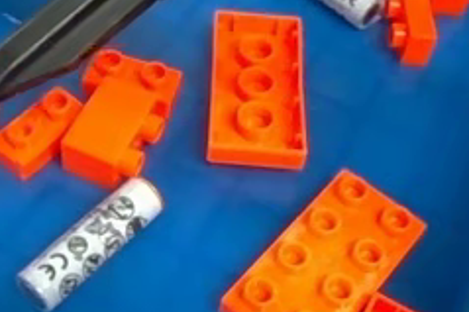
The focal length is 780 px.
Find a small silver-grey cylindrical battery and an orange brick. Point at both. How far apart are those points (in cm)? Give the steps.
Small silver-grey cylindrical battery: at (97, 238), depth: about 21.2 cm
Orange brick: at (305, 289), depth: about 20.4 cm
Offset in the image plane: about 5.7 cm
Depth offset = 21.2 - 20.4 = 0.8 cm
Distance = sqrt(offset in the image plane^2 + depth offset^2) = sqrt(5.7^2 + 0.8^2) = 5.8 cm
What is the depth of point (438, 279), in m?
0.220
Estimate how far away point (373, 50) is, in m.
0.276
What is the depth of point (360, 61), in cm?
27.2
